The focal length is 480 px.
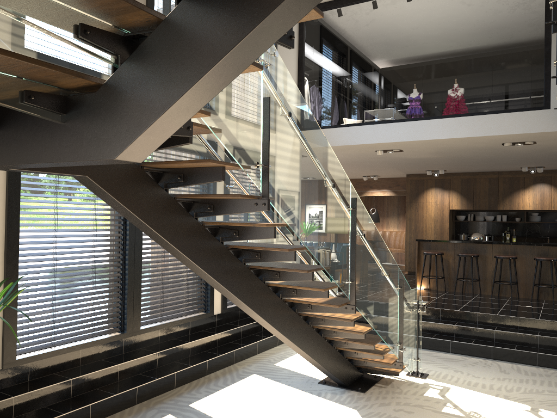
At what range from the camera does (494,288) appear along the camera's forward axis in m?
9.35

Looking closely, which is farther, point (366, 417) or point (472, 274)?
point (472, 274)

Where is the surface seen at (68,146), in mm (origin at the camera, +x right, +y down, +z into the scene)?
(-767, -251, 1761)

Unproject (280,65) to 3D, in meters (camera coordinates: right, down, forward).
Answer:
(0.02, -1.00, 3.21)

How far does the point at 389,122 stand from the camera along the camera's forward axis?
8.05 m

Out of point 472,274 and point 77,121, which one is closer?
point 77,121

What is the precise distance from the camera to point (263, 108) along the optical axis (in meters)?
3.00

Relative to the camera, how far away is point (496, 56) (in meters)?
28.2

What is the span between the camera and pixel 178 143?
8.44 ft

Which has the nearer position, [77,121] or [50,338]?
[77,121]

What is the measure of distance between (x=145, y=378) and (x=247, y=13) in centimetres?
469

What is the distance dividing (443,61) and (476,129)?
82.8 feet

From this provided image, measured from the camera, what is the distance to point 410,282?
11058 millimetres

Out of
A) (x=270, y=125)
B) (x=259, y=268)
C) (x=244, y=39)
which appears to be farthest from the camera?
(x=259, y=268)

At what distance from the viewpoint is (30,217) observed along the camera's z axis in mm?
4574

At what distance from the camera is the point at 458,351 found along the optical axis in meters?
7.09

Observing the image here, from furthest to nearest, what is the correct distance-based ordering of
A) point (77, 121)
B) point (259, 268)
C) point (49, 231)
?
point (49, 231) → point (259, 268) → point (77, 121)

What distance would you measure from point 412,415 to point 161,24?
453cm

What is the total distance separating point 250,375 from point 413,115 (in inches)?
980

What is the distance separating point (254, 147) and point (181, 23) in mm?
1478

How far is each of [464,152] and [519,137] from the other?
157 centimetres

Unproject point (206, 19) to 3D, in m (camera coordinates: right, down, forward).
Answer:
(-0.21, -0.58, 1.44)

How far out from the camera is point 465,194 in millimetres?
12369
